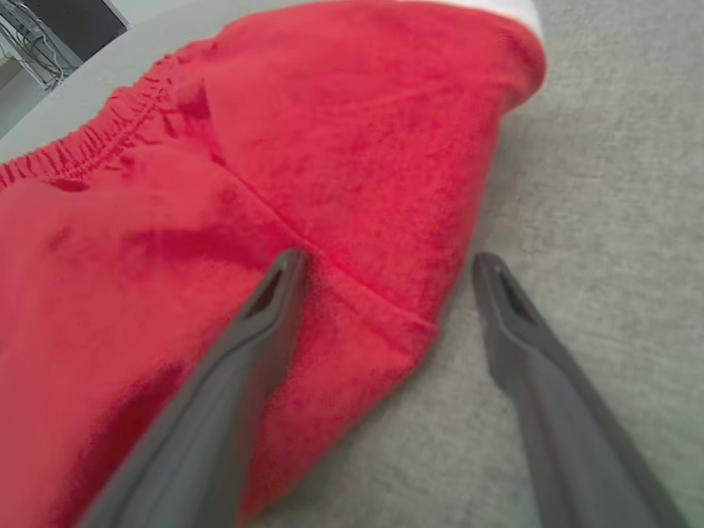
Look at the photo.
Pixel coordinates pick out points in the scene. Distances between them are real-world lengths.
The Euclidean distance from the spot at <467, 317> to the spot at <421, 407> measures 0.9 inches.
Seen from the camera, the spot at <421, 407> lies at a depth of 3.9 inches.
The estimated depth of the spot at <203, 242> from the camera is 4.5 inches.
